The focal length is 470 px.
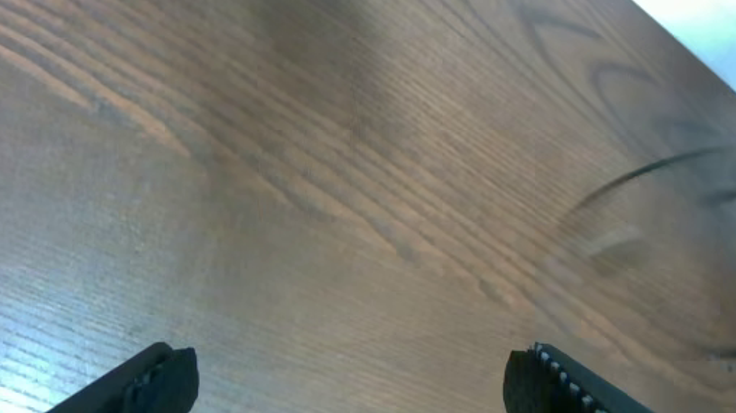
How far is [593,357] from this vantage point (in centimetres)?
43.7

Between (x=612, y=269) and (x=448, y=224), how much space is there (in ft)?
0.628

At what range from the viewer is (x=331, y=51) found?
34.5 centimetres

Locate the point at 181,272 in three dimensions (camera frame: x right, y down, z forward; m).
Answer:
(-0.117, 0.041, 0.291)

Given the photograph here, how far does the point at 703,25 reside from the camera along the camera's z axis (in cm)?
49.4

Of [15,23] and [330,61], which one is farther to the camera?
[330,61]

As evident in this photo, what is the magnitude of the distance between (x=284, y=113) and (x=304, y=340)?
157mm

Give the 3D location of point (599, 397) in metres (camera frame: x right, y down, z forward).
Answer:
(0.035, 0.029, 0.072)

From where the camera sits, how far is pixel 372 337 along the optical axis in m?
0.343

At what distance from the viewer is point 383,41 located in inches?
14.33

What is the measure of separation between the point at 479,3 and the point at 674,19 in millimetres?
245

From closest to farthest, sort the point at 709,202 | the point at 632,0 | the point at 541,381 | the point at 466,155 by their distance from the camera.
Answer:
the point at 541,381
the point at 466,155
the point at 632,0
the point at 709,202

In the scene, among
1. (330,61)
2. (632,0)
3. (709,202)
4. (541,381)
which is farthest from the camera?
(709,202)

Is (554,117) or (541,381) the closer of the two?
(541,381)

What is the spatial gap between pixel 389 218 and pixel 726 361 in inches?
17.38

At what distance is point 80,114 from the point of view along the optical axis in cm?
27.2

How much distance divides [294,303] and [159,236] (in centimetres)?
9.8

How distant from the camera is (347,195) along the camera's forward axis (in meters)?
0.342

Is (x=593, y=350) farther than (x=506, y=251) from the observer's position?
Yes

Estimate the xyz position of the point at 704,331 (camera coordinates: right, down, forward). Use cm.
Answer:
(35.9, 13.4, 50.8)

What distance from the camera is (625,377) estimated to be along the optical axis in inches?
17.82

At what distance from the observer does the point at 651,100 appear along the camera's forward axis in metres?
0.496

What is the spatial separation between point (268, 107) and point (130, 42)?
3.66 inches
